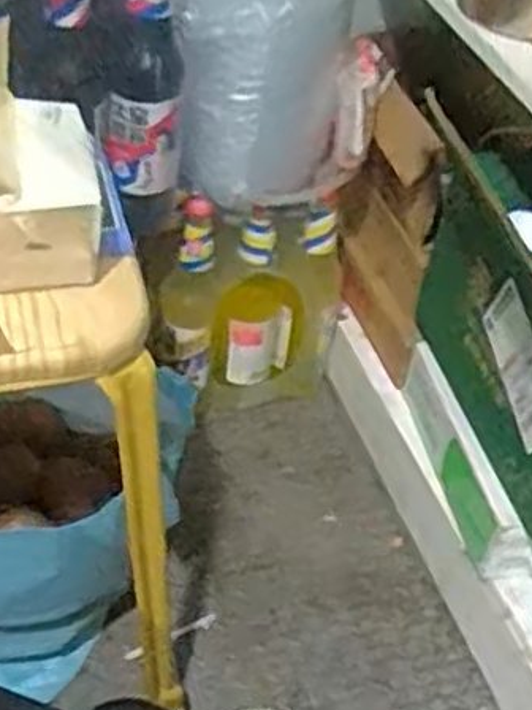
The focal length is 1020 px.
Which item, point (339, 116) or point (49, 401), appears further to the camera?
point (339, 116)

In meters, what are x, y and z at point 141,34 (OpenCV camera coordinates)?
(-0.101, -0.259, 0.834)

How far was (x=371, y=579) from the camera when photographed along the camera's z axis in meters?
1.068

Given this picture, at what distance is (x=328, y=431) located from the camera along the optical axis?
1.182 metres

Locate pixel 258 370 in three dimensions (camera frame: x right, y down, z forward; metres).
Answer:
(-0.009, 0.018, 1.190)

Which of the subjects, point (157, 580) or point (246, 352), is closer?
point (157, 580)

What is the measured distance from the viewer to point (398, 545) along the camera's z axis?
1.104 m

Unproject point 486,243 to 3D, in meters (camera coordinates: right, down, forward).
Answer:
(0.189, -0.095, 0.909)

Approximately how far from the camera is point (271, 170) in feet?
3.431

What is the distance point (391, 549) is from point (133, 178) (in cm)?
48.1

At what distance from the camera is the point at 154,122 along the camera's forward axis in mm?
885

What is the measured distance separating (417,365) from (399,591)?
0.233 metres

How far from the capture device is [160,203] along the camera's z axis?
3.339 ft

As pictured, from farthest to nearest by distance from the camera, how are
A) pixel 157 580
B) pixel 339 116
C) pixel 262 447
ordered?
pixel 262 447
pixel 339 116
pixel 157 580

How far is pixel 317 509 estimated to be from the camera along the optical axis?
112.3 centimetres

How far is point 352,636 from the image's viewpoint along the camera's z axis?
1.011 meters

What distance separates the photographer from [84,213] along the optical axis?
0.607 m

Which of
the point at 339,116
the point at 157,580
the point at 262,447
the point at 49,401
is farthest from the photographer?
the point at 262,447

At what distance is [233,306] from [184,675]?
1.280 feet

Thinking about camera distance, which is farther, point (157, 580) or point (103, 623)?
point (103, 623)

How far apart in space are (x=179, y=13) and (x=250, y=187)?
229 millimetres

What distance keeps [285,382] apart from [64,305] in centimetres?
60.3

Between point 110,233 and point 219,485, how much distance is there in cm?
48.5
